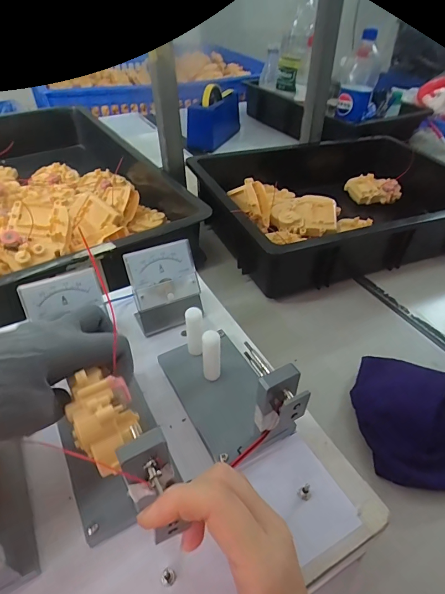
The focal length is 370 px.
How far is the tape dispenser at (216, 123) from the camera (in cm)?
93.8
